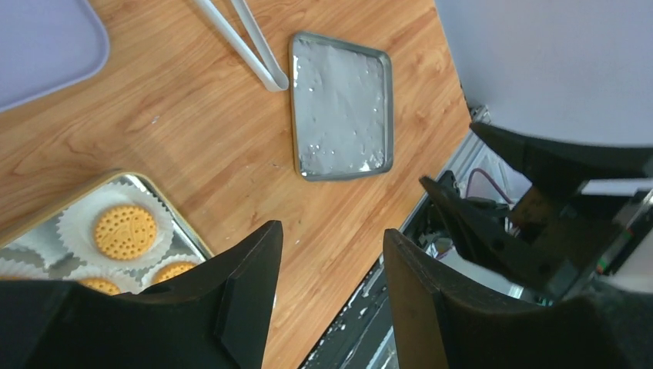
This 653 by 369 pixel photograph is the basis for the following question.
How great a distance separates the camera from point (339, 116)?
46.4 centimetres

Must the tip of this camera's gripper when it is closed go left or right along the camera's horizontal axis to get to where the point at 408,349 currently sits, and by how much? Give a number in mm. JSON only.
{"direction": "right", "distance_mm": 22}

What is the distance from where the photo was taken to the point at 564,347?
0.037 meters

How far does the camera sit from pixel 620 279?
186 mm

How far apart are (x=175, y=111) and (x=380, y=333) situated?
457mm

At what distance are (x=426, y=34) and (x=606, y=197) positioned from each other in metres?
0.462

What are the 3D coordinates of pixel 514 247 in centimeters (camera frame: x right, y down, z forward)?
(11.6, 3.8, 21.1)

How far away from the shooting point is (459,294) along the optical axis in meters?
0.072

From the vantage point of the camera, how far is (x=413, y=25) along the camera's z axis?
56.3 centimetres

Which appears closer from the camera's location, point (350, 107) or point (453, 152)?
point (350, 107)

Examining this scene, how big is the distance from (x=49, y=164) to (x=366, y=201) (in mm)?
378

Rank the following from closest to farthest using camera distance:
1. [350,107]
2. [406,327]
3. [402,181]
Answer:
1. [406,327]
2. [350,107]
3. [402,181]

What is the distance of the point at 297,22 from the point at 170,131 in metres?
0.207

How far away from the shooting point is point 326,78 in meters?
0.445

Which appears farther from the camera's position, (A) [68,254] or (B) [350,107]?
(B) [350,107]

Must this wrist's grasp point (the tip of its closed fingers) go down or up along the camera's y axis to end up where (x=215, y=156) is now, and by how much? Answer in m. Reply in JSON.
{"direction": "up", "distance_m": 0.052}

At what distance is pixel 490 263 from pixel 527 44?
1.830ft

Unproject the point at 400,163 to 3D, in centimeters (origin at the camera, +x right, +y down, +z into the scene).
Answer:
(11.6, -4.1, 56.3)

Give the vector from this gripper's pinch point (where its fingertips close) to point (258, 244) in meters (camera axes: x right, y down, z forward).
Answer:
(-0.024, 0.000, -0.039)

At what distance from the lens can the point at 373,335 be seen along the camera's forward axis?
54.2cm

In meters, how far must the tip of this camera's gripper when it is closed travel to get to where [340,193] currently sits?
0.328

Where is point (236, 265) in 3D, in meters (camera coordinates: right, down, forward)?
(-0.027, 0.021, 0.091)

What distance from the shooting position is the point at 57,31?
259mm

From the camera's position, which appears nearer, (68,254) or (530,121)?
(68,254)

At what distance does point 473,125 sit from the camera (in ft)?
0.916

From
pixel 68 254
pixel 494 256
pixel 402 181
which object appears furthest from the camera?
pixel 402 181

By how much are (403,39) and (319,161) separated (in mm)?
270
